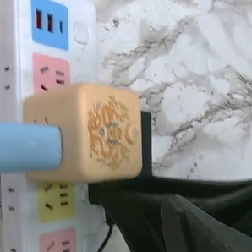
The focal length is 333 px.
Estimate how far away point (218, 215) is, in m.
0.168
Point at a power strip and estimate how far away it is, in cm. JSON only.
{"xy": [45, 71], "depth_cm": 21.5}
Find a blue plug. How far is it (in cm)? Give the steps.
Location: (10, 148)
Edge pixels: (10, 123), (10, 172)
Apparent size = 172 − 123 = 49 px
Actual size ≈ 2.5 cm
Depth = focal length × actual size ÷ apparent size = 333 × 2.5 ÷ 49 = 17.0 cm
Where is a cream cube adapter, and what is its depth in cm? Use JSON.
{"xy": [90, 133], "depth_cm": 18.1}
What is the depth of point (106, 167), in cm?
19.0
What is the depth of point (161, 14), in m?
0.343
